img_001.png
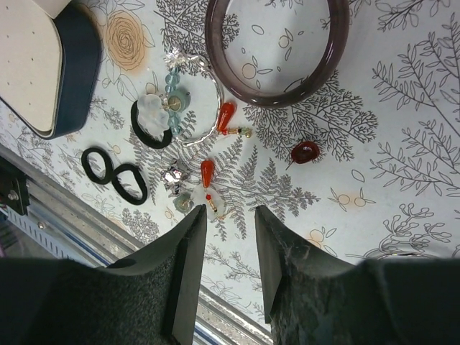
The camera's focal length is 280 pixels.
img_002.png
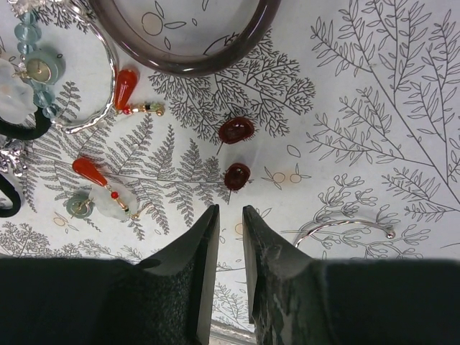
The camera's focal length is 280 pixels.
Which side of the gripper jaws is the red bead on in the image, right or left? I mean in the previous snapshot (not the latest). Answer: Right
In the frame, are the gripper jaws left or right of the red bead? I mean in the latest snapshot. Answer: Right
